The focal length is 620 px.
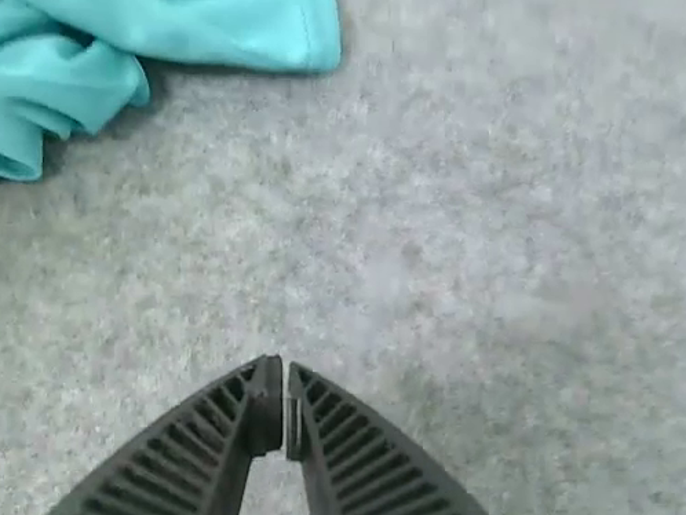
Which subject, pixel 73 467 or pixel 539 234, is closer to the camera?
pixel 73 467

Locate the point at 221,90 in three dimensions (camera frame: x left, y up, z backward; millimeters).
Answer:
(56, 76, -285)

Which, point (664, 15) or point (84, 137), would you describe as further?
point (664, 15)

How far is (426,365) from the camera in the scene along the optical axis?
235 millimetres

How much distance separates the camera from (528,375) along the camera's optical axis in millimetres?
238

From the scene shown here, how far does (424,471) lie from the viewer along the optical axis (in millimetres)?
96

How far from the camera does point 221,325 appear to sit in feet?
0.765

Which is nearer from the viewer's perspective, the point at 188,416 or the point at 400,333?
the point at 188,416

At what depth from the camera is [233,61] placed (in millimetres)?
277

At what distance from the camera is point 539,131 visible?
0.293 metres

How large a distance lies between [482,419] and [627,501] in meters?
0.056

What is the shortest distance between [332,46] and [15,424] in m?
0.205

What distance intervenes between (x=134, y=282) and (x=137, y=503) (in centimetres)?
16.0

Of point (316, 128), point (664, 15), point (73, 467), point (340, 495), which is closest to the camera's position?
point (340, 495)

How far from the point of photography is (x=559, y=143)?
291mm

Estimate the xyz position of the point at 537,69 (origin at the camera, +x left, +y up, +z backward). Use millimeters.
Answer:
(-95, 92, -311)

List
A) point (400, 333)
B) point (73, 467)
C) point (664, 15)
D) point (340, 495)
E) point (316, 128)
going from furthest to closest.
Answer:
point (664, 15), point (316, 128), point (400, 333), point (73, 467), point (340, 495)

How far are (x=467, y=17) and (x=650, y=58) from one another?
9.5 centimetres

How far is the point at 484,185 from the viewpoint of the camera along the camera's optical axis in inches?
10.86

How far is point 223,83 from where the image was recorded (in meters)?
0.287

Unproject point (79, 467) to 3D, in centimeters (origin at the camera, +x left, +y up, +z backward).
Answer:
(8.8, -7.0, -20.5)

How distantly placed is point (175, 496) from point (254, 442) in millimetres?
29

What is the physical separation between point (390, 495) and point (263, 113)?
0.721 ft
